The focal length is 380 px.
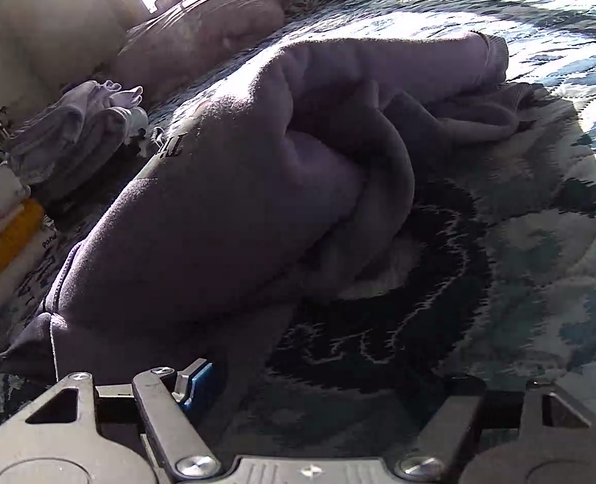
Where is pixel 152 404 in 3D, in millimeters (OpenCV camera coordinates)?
(-34, 37, 77)

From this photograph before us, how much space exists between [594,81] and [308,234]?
270 mm

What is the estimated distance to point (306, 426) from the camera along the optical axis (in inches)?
6.14

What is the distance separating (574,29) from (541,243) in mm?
354

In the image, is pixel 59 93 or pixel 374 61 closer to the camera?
pixel 374 61

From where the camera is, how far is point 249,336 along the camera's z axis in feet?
0.685

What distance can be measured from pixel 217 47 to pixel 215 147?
1250 mm

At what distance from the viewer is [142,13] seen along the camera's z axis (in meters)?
1.615

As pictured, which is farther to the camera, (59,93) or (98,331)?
(59,93)

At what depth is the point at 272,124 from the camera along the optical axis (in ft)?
0.538

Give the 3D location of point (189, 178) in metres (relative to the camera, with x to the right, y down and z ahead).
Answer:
(-0.050, -0.029, 0.168)

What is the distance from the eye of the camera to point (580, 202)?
158mm

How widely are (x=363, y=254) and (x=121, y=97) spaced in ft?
1.924

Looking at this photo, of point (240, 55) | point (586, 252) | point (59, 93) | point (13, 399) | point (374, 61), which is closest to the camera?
point (586, 252)

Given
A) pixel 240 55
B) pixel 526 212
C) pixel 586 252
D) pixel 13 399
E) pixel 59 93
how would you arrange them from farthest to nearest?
pixel 59 93
pixel 240 55
pixel 13 399
pixel 526 212
pixel 586 252

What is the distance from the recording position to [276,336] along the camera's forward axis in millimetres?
201

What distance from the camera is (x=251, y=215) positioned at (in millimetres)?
176

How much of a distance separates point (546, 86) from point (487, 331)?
23.0 centimetres

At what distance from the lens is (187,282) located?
0.189 m

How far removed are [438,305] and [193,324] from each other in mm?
136

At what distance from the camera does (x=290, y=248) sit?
0.190m

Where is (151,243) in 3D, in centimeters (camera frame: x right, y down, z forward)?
(-7.1, 0.0, 17.6)
